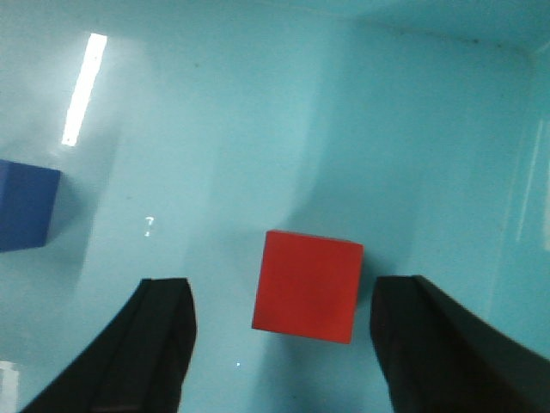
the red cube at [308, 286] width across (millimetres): 37
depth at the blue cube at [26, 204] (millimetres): 176
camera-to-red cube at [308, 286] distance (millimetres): 158
